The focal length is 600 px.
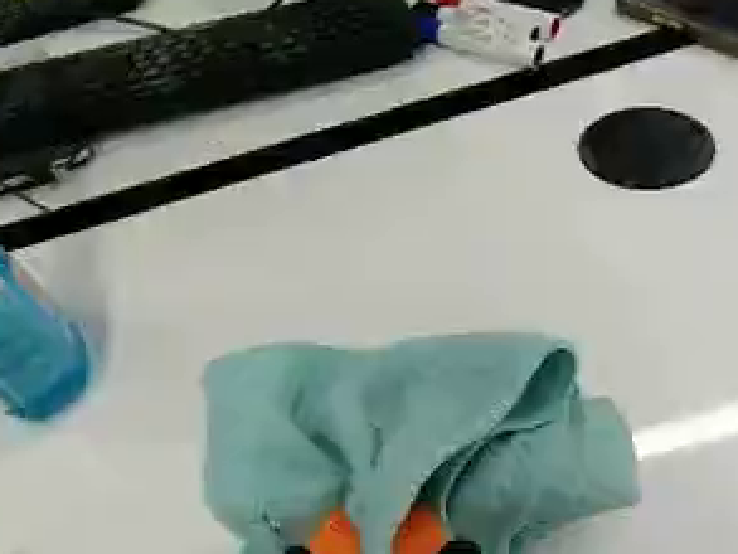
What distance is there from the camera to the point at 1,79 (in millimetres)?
598

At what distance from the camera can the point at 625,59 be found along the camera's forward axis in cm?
54.0

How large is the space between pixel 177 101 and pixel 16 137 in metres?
0.137

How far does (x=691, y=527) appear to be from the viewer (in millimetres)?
266

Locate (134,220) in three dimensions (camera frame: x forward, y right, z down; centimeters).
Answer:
(48.9, -18.1, -4.1)

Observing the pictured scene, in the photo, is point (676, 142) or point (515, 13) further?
point (515, 13)

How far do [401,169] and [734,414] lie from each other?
285 millimetres

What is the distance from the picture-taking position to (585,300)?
0.372 m

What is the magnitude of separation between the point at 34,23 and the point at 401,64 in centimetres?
41.4

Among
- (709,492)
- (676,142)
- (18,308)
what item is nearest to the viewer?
(709,492)

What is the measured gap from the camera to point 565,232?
0.413m

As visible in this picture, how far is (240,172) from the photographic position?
51.7 cm

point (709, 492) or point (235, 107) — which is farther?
point (235, 107)

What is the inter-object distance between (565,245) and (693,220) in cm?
8.3

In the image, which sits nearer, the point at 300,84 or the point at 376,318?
the point at 376,318

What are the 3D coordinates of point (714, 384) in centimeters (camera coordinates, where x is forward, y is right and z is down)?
(31.9, 18.7, 5.7)

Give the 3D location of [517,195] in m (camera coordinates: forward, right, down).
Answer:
(0.446, 0.104, -0.054)

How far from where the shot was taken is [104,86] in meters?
0.556

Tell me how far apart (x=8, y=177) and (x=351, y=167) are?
284 mm

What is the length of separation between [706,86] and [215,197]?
38.2 cm

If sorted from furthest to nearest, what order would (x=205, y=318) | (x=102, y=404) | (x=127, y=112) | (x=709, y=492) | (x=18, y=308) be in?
(x=127, y=112), (x=205, y=318), (x=102, y=404), (x=18, y=308), (x=709, y=492)

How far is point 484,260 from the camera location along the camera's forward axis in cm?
40.7

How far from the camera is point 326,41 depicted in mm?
561
